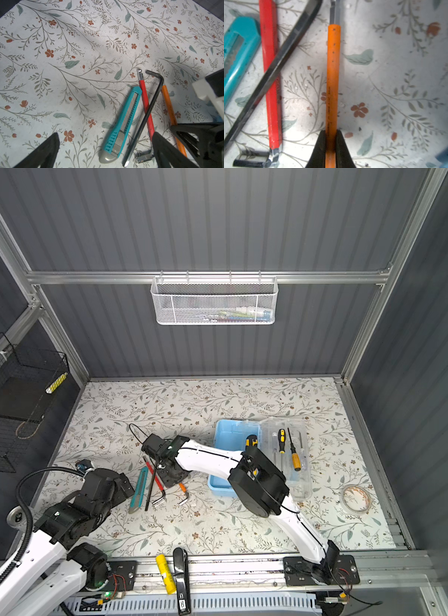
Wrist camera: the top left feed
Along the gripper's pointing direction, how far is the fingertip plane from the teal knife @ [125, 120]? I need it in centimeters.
8.7
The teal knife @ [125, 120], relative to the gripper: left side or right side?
right
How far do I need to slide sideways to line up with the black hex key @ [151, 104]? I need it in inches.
right: 4.0
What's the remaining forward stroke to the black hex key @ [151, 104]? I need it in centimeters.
10.4
